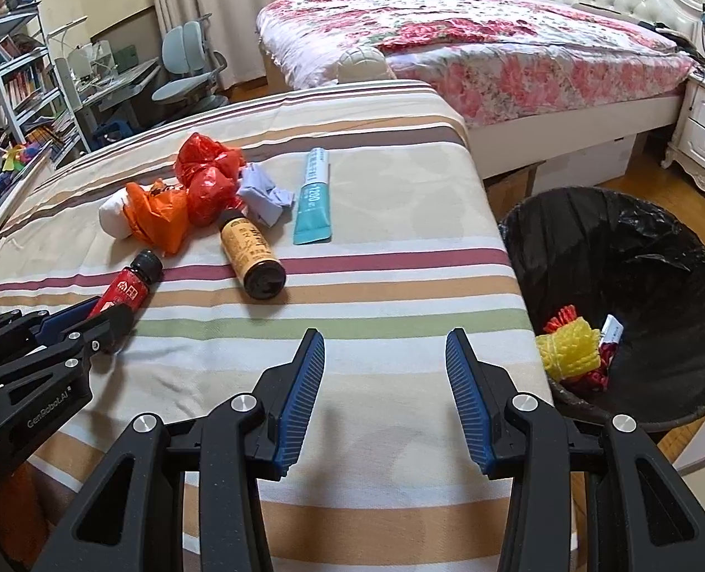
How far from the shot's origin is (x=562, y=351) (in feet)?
0.841

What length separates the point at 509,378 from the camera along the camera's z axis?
87mm

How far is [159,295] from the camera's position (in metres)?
0.193

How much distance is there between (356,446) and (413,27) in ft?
2.590

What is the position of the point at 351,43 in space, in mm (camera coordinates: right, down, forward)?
(-13, -493, 575)

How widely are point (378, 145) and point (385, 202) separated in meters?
0.080

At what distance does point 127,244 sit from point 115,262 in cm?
2.0

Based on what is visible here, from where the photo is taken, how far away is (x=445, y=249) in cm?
18.5

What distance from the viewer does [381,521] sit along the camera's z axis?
4.17 inches

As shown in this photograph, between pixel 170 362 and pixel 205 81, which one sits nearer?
pixel 170 362

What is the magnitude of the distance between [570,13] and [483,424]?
1.886 metres

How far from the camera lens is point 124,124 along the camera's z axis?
1.561 m

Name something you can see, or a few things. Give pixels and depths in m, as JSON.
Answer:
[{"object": "yellow bottle", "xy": [252, 250], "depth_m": 0.171}, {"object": "red bottle", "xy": [128, 286], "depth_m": 0.178}, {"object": "blue tube", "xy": [313, 197], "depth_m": 0.219}, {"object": "bin", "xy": [634, 250], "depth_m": 0.287}]

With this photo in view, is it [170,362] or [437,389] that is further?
[170,362]

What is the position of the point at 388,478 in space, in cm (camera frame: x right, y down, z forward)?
(1.2, 7.4, 11.6)

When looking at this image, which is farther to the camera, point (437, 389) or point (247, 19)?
point (247, 19)

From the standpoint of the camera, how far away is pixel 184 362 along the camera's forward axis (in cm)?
16.0

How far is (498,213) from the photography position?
3.358ft
